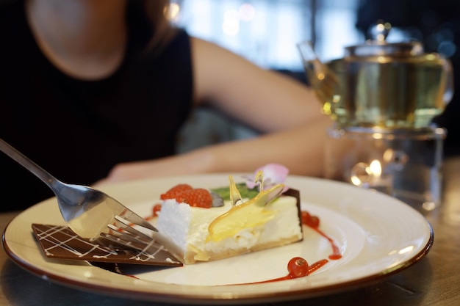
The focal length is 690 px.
The glass teapot appears at a camera distance of 76 centimetres.
Ranking the candle holder and the spot at (250, 239) by depth, the farther comes out as the candle holder.
The teapot lid appears at a camera distance of 75 centimetres.
The distance from the camera to the spot at (101, 217) comes out to 57 centimetres.
Along the camera's viewing axis, the spot at (292, 150) is 97 centimetres out.
A straight line from the glass teapot near (381, 83) to the teapot lid near (383, 45) would be 4 centimetres long.
